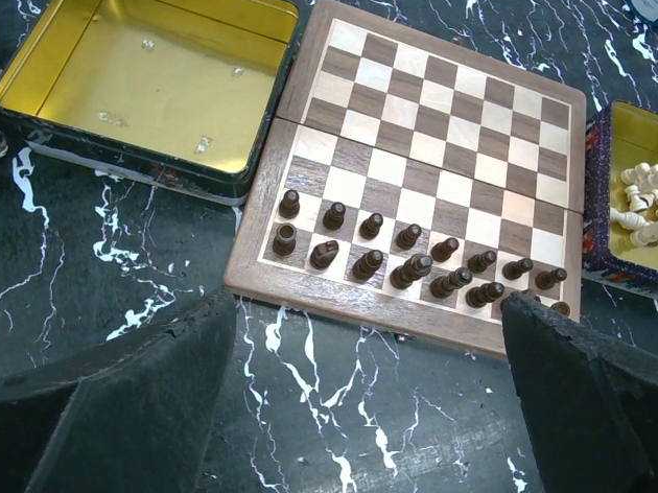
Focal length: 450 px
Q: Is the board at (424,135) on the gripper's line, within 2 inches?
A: no
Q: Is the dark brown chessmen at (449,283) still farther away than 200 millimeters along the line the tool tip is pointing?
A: no
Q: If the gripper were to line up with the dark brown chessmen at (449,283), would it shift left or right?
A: right
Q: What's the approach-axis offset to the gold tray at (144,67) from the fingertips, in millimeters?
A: roughly 274 millimeters
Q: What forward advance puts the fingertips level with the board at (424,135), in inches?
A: roughly 9.8 inches
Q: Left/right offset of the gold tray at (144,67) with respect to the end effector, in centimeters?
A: left 19.2 centimeters
